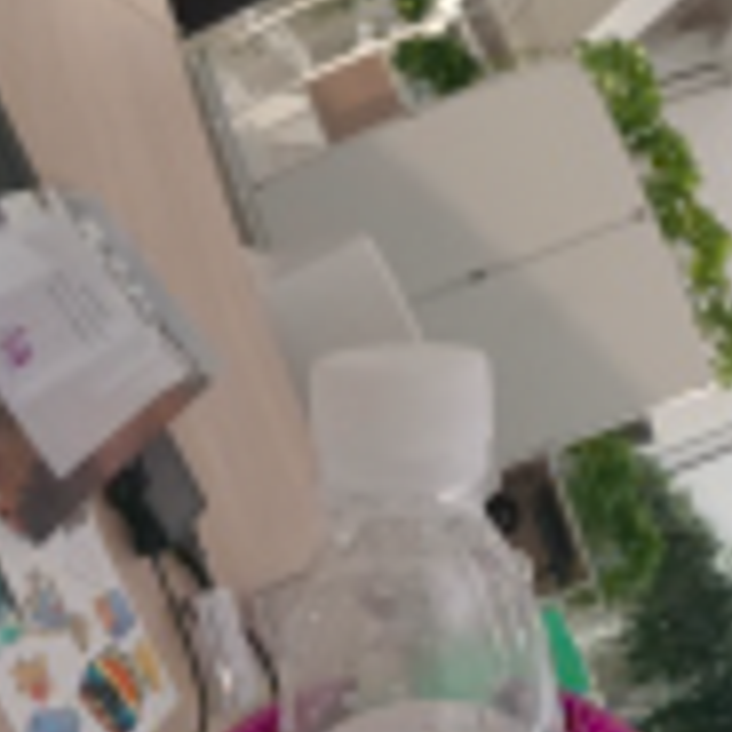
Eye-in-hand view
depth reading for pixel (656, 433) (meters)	6.60
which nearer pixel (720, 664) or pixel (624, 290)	pixel (624, 290)
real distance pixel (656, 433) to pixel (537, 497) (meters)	4.36
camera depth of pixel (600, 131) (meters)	2.62
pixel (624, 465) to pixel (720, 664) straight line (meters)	1.51
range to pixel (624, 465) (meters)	2.72
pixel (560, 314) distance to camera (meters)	2.70
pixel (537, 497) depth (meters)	2.84
